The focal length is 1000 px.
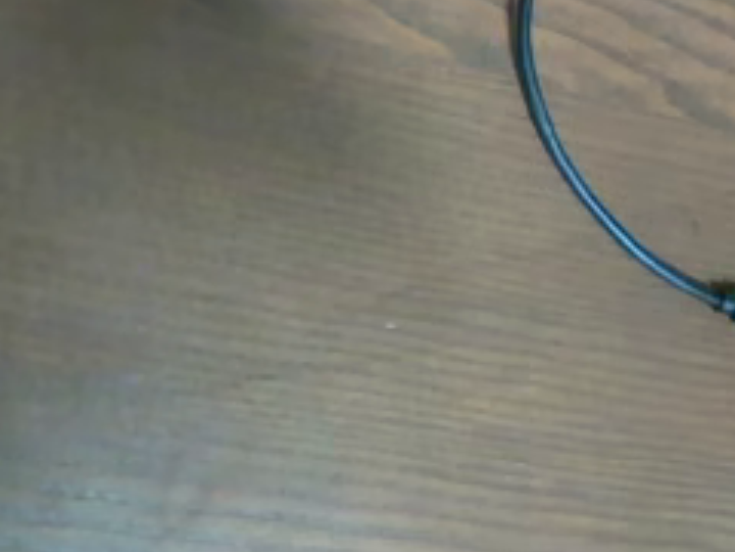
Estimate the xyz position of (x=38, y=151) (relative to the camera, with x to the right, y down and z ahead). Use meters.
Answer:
(-0.086, -0.032, 0.255)

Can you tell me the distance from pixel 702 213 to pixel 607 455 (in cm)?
8.9

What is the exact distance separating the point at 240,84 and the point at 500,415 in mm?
124

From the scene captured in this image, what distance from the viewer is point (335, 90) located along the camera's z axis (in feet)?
0.951

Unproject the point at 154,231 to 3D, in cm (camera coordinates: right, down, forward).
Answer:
(-5.7, -1.2, 26.5)

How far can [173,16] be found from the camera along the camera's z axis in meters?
0.273

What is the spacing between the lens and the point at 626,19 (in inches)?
13.17

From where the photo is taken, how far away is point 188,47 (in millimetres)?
273

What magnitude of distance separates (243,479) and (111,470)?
0.035 m

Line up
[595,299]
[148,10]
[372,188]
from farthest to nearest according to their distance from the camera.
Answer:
[595,299], [372,188], [148,10]

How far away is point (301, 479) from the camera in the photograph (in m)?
0.275

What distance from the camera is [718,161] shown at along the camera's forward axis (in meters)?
0.344

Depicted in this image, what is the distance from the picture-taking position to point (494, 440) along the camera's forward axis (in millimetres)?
299

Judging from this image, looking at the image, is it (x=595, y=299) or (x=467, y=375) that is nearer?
(x=467, y=375)

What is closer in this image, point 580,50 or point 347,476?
point 347,476

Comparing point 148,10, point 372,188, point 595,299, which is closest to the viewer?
point 148,10

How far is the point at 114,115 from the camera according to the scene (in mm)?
264

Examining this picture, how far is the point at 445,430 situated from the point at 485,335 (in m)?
0.031

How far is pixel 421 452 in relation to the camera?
289mm

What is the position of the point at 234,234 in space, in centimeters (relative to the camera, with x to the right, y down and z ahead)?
(-3.7, -1.2, 27.4)

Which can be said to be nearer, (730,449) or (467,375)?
(467,375)

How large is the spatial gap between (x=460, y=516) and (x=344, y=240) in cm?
8.7

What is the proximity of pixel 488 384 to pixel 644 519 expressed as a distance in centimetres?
6.9
